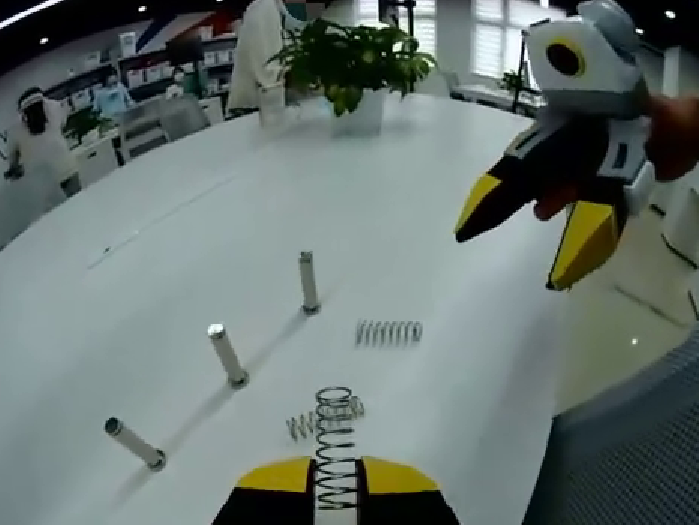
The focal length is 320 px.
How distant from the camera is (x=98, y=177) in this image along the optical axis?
81.32 inches

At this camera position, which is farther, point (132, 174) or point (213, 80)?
point (213, 80)

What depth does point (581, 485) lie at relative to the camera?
129 millimetres

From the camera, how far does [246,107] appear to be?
1.402m

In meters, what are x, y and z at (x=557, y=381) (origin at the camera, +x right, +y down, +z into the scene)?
(0.175, 0.091, 0.209)

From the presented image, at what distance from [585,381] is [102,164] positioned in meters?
3.634

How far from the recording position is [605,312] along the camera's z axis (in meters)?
1.404

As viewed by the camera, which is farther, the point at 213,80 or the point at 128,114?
the point at 213,80

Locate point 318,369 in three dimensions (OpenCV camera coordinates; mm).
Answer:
(-23, 80, 229)

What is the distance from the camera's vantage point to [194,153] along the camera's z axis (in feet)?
2.551

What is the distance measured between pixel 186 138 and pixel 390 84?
2.408 feet

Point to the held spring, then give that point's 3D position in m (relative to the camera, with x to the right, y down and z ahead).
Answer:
(338,443), at (-0.007, 0.116, 0.181)

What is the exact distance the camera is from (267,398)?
208 millimetres

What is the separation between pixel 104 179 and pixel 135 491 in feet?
3.255

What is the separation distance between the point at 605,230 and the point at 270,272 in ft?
0.966

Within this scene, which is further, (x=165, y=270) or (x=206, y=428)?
(x=165, y=270)

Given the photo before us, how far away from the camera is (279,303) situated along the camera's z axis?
28.7 cm

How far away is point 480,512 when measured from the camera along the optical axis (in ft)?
0.447
